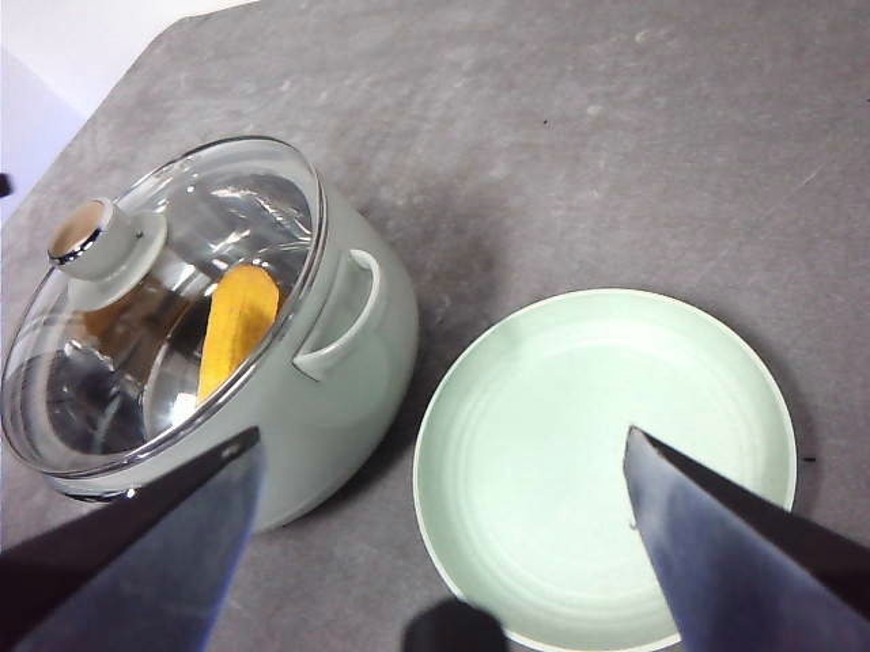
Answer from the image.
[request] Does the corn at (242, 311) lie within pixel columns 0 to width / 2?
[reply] yes
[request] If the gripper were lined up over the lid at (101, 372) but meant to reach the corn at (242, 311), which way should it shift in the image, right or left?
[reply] right
